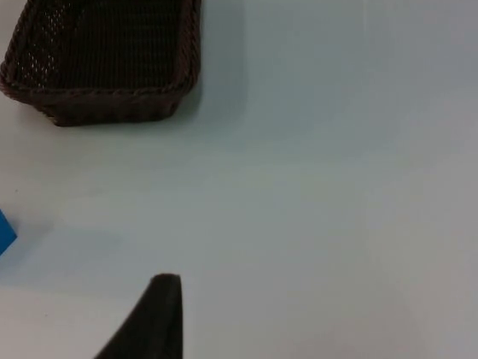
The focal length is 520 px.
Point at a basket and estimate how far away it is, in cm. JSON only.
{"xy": [105, 50], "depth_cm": 63.7}
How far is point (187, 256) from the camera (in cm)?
44.8
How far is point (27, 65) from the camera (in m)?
0.544
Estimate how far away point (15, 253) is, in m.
0.460
